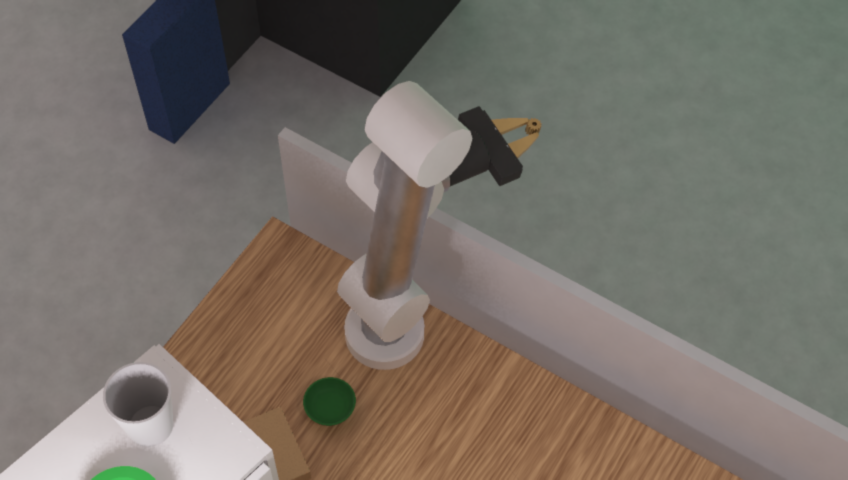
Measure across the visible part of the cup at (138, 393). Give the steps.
Real size ~ 10.2 cm
Edge pixels: (138, 362), (138, 444)
Size in pixels = 444 - 362 = 82 px
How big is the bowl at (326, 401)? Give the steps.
Real size ~ 8.0 cm
Edge pixels: (303, 401), (355, 401)
Size in pixels = 355 - 303 = 52 px
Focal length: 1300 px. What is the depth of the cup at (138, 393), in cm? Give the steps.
Depth = focal length * real size / size in pixels = 1300 * 10.2 / 82 = 161.7 cm
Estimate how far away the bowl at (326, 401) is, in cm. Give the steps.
Depth = focal length * real size / size in pixels = 1300 * 8.0 / 52 = 200.0 cm
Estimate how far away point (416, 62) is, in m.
3.554
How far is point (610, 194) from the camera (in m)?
3.328
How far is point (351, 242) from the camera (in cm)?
224.1
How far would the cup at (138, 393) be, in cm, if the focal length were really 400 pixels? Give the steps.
Depth = focal length * real size / size in pixels = 400 * 10.2 / 82 = 49.8 cm
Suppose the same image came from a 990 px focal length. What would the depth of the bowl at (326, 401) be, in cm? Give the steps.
Depth = focal length * real size / size in pixels = 990 * 8.0 / 52 = 152.3 cm
